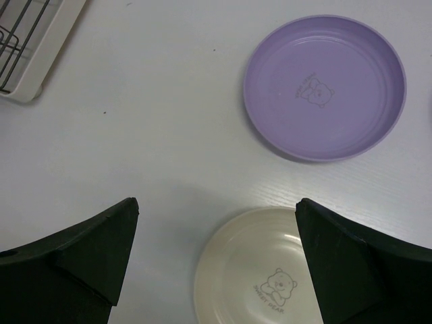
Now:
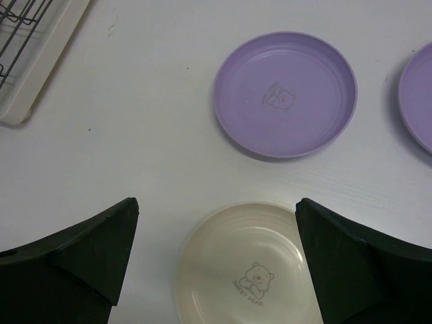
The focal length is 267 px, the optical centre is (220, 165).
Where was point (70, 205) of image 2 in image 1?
[84, 193]
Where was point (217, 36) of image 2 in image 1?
[249, 15]
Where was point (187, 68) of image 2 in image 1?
[214, 50]
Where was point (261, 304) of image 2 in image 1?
[282, 311]
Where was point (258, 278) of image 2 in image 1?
[281, 285]
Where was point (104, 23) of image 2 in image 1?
out of view
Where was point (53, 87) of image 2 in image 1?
[65, 61]
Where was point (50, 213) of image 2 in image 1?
[64, 200]
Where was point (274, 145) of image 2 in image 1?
[306, 145]
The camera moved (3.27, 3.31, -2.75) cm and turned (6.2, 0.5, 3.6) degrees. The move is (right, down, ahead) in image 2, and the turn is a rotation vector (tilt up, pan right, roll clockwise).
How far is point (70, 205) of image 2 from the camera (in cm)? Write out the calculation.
Match in image 1: (84, 193)
Lens distortion: small
Without the rotation = (84, 193) rotated by (-6.2, -0.5, -3.6) degrees = (81, 232)
Shift in y = 232 - 205 = 27 px
Pixels from centre = 232 - 165 = 67 px
Depth = (focal length × move down - pixels from centre × move ahead) / shift = (267 × 3.31 - 67 × (-2.75)) / 27 = (883.77 - (-184.25)) / 27 = 1068.02 / 27 = 39.6 cm
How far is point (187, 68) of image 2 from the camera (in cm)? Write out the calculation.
Match in image 1: (214, 50)
Lens distortion: small
Without the rotation = (214, 50) rotated by (-6.2, -0.5, -3.6) degrees = (206, 83)
Shift in x = 206 - 187 = 19 px
Pixels from centre = 206 - 220 = -14 px
Depth = (focal length × move right - pixels from centre × move ahead) / shift = (267 × 3.27 - (-14) × (-2.75)) / 19 = (873.09 - 38.5) / 19 = 834.59 / 19 = 43.9 cm
